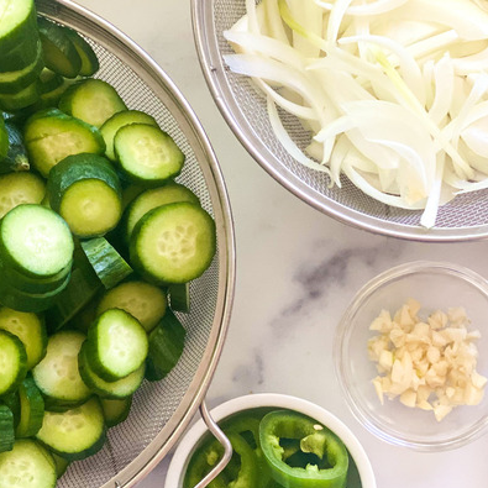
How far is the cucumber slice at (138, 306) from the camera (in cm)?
48.5
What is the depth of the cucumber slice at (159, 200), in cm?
48.1
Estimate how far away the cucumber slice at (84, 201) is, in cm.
45.8
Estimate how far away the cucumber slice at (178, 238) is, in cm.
46.8
